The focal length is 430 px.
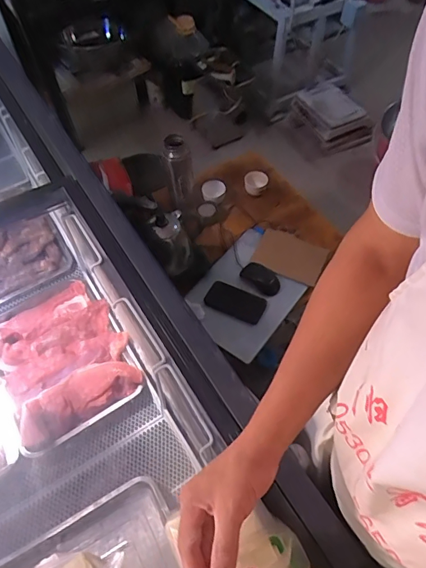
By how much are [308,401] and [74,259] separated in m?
1.047

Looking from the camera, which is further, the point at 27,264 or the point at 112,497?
the point at 27,264

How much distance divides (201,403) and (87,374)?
40.5cm

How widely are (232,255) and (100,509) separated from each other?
72.5 cm

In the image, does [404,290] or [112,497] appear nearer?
[404,290]

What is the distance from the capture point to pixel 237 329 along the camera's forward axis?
1095mm

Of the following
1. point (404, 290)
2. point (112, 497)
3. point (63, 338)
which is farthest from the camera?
point (63, 338)

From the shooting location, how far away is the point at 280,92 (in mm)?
2635

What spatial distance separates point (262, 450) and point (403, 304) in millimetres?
221

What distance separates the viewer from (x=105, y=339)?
1077 millimetres

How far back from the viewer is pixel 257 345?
107.7cm

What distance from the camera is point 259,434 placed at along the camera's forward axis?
442 mm

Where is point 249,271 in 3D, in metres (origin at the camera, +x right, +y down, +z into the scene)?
(0.104, -0.035, 1.221)

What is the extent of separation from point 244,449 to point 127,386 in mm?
620

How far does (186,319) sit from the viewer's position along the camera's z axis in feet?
2.488

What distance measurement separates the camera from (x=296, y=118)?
266.4 centimetres

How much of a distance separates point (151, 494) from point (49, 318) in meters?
0.508

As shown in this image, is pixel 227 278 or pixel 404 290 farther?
pixel 227 278

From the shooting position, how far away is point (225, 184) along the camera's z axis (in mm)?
1446

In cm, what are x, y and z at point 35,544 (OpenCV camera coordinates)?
(-34.2, 50.3, 83.5)

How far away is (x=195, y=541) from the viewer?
16.91 inches

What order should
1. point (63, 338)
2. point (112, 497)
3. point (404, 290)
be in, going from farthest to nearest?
point (63, 338), point (112, 497), point (404, 290)

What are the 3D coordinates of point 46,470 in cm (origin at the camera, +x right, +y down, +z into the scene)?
(-36.0, 40.5, 94.3)
